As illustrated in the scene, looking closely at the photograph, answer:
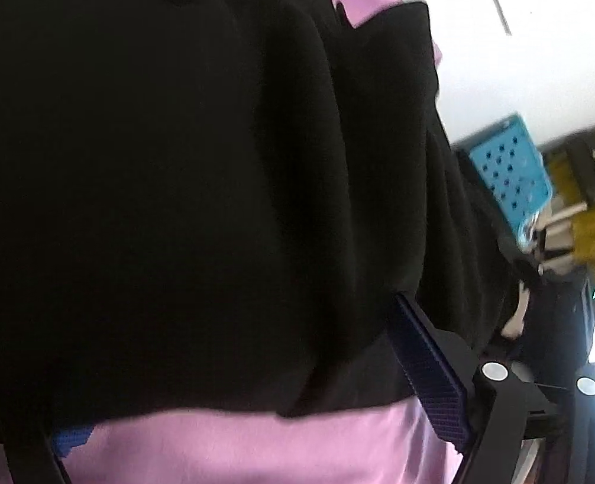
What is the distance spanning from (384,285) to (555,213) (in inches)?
43.90

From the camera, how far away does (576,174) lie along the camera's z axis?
860 millimetres

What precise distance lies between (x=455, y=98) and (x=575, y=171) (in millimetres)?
607

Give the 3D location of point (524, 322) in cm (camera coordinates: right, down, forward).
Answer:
(15.6, 5.8, 21.2)

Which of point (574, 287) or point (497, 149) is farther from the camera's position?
point (497, 149)

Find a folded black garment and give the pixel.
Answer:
(155, 187)

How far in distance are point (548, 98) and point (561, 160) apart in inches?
16.18

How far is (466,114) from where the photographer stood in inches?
26.57

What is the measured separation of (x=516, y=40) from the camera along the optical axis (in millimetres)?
442

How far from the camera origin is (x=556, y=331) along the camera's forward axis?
0.191 m

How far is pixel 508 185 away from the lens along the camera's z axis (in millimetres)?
733

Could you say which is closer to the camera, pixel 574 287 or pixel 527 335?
pixel 574 287

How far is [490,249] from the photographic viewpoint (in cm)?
20.7

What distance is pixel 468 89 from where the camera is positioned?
57.9 centimetres

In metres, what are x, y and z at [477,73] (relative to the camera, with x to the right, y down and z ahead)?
(0.318, -0.279, 0.529)

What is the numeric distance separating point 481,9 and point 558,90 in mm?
409

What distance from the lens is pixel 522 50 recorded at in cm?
46.9

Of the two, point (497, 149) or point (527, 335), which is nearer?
point (527, 335)
